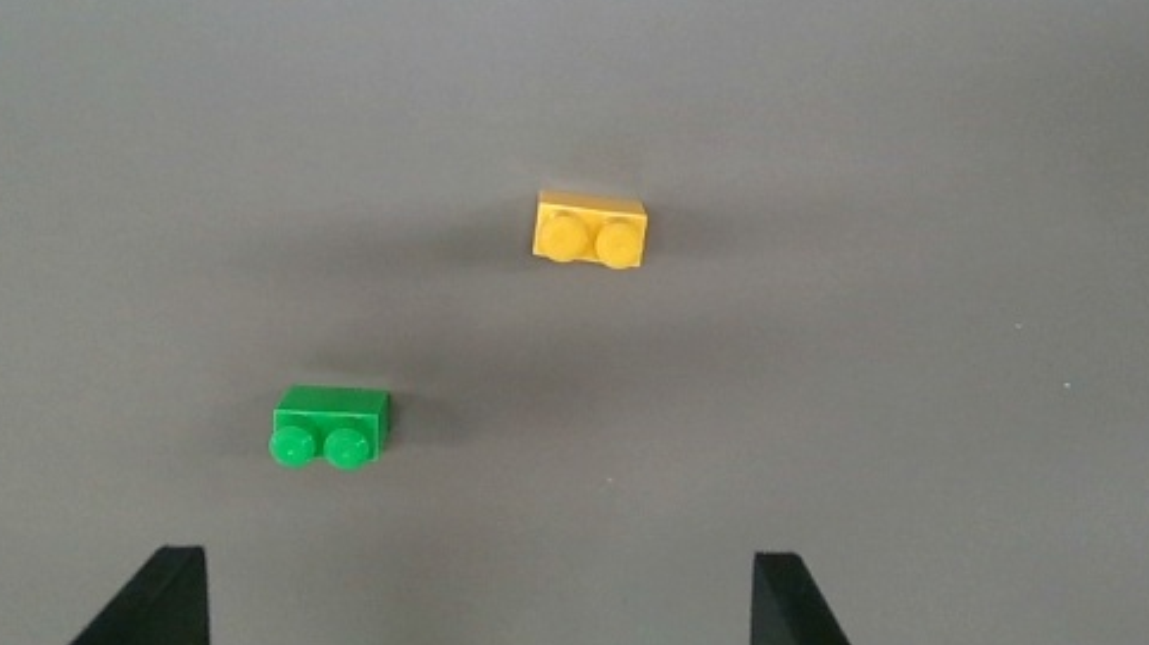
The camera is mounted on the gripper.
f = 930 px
1. Reading this image like a line of Arabic text, which would you reach first, the green brick @ (336, 424) or the yellow block @ (591, 229)?
A: the green brick B: the yellow block
B
2. Moving the green brick @ (336, 424) the least distance sideways to touch a side border, which border, right or left, would it touch?
A: right B: left
B
